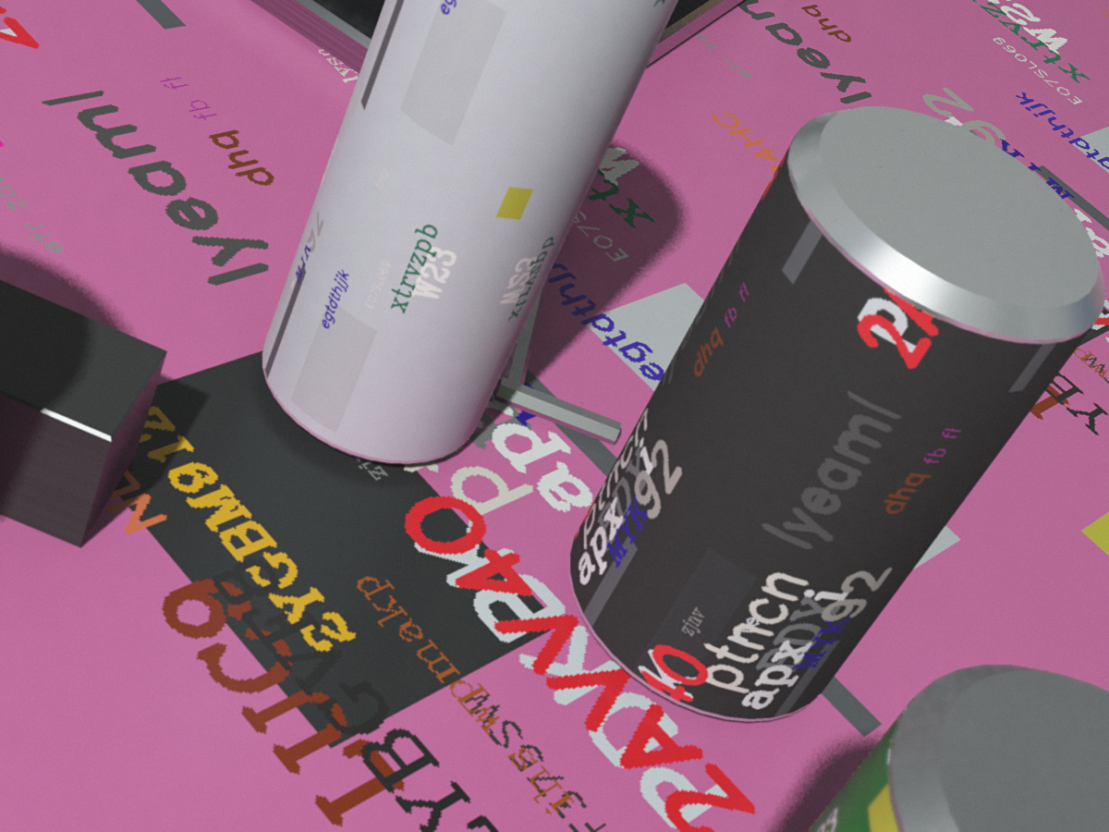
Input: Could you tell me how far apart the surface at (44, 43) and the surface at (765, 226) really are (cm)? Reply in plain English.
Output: Around 23.3 cm, point to point.
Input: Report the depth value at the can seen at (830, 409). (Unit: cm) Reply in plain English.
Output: The can seen at (830, 409) sits about 33.6 cm away.
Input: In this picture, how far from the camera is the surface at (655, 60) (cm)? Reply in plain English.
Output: About 59.8 cm.
